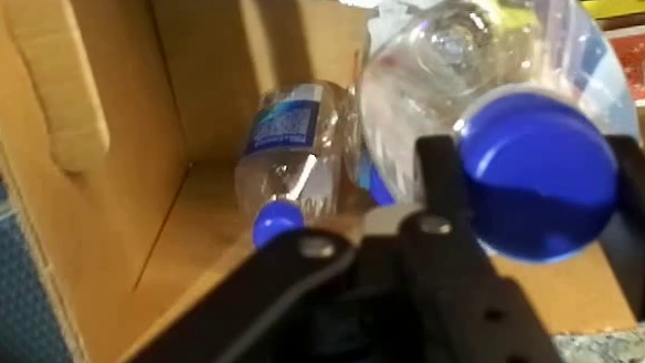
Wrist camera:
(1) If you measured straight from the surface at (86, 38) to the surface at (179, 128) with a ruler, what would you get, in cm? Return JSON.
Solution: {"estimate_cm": 16.9}
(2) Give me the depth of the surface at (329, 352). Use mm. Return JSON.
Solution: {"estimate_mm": 120}
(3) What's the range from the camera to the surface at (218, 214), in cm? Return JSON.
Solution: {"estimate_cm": 59.7}
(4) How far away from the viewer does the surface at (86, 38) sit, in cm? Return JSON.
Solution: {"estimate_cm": 48.8}
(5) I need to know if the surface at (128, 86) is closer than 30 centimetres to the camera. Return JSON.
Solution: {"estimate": false}
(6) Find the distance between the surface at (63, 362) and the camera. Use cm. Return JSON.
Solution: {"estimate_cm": 190.4}
